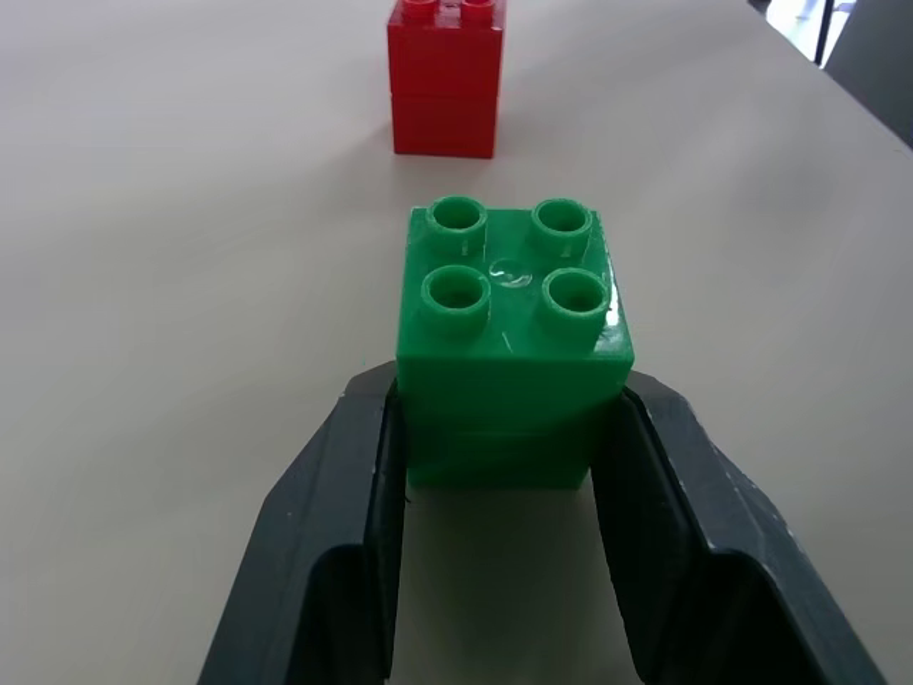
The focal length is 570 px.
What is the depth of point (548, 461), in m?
0.094
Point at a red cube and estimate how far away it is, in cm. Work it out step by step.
Pixel: (444, 77)
Endpoints: (388, 74), (499, 80)
Size in pixels = sqrt((499 - 388)^2 + (80 - 74)^2) = 111 px
Actual size: about 3.4 cm
Depth = focal length * actual size / size in pixels = 570 * 3.4 / 111 = 17.5 cm
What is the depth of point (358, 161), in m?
0.189
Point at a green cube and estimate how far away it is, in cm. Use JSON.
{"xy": [512, 343], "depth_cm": 7.7}
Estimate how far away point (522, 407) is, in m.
0.083
